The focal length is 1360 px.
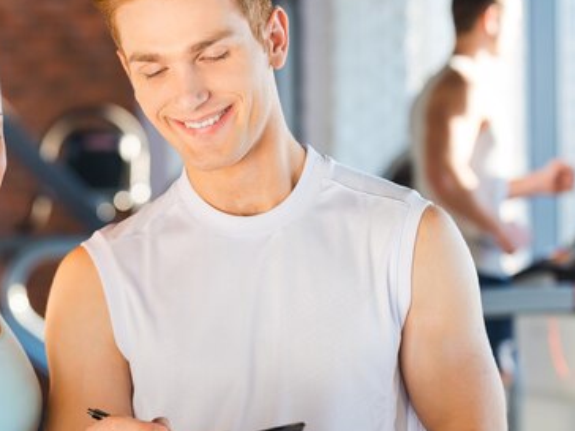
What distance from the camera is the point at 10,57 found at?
7.83 metres

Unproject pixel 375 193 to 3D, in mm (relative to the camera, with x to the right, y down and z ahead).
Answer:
(102, -26, 1597)

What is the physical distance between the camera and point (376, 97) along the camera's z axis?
22.5 feet

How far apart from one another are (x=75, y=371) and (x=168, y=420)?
0.47ft

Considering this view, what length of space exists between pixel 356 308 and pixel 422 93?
2395 mm

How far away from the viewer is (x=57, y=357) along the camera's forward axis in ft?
5.11

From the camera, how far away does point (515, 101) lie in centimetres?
643

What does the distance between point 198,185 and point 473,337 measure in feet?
1.20

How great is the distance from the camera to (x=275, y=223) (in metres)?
1.59

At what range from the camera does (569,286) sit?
10.9ft

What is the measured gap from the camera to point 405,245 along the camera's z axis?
1.53 m

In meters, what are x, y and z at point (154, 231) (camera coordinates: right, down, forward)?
(-0.16, 0.02, 1.60)

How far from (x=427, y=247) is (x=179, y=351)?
11.9 inches

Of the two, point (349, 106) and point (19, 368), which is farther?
point (349, 106)

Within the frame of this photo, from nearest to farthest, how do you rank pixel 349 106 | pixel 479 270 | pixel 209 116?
pixel 209 116, pixel 479 270, pixel 349 106

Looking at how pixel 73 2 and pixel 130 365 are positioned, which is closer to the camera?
pixel 130 365

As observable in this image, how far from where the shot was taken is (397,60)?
6914 mm

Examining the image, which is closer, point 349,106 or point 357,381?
point 357,381

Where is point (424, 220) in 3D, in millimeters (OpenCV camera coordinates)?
(154, 5, 1544)

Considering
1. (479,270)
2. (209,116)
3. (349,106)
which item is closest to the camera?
(209,116)

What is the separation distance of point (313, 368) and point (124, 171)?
5.50 meters

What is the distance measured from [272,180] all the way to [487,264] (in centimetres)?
235

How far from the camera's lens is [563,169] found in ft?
12.5
